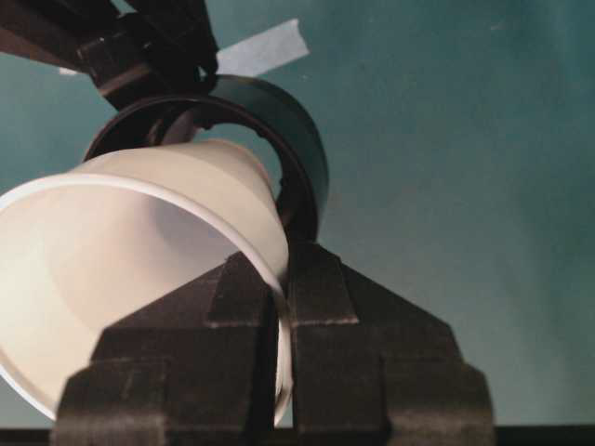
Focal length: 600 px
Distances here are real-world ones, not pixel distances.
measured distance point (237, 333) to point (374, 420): 0.9 in
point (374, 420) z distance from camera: 3.1 in
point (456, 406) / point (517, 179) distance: 9.7 in
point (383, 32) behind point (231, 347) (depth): 7.9 in
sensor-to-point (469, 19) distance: 11.0 in
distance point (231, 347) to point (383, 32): 9.3 in
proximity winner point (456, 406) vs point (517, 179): point (456, 406)
